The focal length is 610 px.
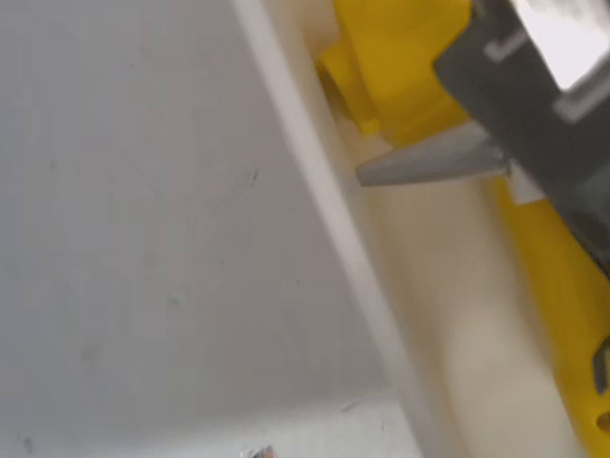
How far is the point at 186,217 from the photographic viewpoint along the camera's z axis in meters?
0.138

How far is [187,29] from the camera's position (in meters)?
0.134

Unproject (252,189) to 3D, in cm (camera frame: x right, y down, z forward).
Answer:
(-1.0, -0.8, 13.7)

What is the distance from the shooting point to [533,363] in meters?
0.139

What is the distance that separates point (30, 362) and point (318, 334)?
5.8cm

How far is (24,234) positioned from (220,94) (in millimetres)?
47

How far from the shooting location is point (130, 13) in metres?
0.134

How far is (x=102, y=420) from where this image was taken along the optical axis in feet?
0.469

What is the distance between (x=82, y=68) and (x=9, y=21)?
1.7cm

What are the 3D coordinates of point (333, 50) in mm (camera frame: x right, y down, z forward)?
(7, -35, 125)

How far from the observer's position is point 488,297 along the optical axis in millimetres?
138

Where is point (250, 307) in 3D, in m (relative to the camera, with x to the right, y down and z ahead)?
(-0.010, 0.015, 0.139)

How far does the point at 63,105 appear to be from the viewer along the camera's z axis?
0.137 metres

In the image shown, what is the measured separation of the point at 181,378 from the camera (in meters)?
0.141

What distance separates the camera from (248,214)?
0.137 m
